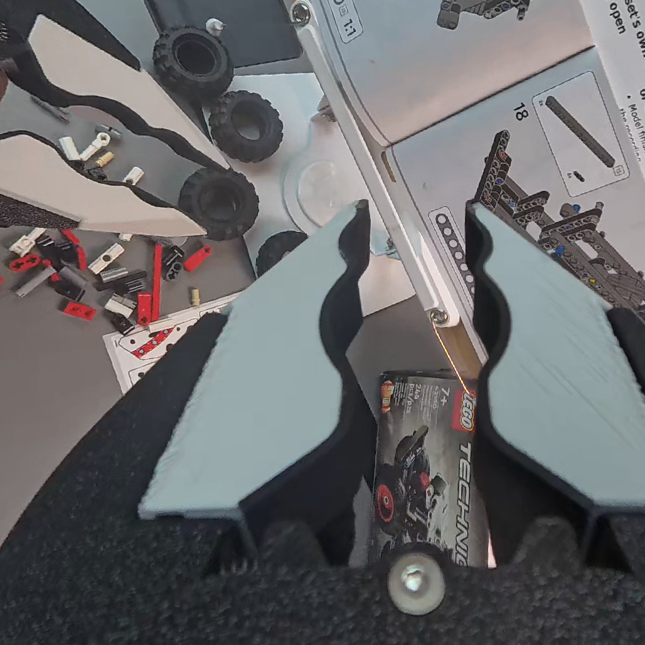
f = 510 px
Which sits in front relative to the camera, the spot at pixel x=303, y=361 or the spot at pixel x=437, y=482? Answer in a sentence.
I'd say the spot at pixel x=303, y=361.
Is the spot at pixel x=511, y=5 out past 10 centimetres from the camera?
Yes.
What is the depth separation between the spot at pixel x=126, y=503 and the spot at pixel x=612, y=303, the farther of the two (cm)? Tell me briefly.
By about 18.2 centimetres.
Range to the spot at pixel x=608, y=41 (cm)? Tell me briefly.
Somewhere near 20.5 centimetres.
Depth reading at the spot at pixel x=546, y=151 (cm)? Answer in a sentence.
It's about 23.8 centimetres away.
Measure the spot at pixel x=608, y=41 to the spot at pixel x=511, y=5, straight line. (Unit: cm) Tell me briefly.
About 5.0 centimetres apart.
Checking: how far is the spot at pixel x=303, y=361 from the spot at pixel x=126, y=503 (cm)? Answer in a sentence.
The distance is about 3.0 centimetres.
